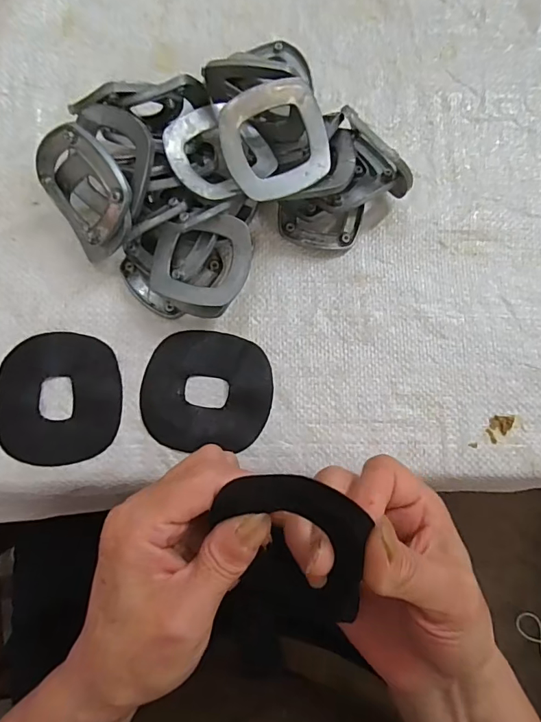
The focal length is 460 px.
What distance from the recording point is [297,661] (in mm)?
334

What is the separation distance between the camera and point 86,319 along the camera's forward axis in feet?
0.995

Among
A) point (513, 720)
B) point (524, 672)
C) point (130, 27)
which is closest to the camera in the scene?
point (513, 720)

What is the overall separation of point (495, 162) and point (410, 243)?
0.091 m

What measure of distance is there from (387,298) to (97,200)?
0.650ft

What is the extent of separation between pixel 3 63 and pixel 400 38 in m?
0.284

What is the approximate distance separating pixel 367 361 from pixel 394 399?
31 millimetres

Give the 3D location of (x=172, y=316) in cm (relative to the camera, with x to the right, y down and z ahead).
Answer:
(-6.4, -2.9, 30.4)

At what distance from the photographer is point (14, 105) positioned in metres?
0.318

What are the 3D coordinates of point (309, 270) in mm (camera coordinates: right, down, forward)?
(27, -62, 313)

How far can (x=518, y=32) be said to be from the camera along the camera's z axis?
1.127 feet

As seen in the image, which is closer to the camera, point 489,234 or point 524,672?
point 489,234

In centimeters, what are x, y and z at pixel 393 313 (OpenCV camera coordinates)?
(8.4, -3.2, 30.9)

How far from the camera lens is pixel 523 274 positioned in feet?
1.035

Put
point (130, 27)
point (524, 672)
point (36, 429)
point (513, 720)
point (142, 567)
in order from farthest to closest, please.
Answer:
point (524, 672)
point (130, 27)
point (36, 429)
point (513, 720)
point (142, 567)

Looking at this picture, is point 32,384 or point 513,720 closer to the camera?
point 513,720

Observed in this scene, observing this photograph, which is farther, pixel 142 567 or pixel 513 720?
pixel 513 720

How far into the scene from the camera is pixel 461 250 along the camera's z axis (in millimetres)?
317

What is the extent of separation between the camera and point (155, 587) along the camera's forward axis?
0.613ft

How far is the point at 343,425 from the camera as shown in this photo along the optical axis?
0.297 m

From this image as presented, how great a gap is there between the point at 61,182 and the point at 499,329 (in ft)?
0.977

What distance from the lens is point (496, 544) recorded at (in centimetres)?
100.0

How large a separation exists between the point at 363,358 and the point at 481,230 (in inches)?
4.93
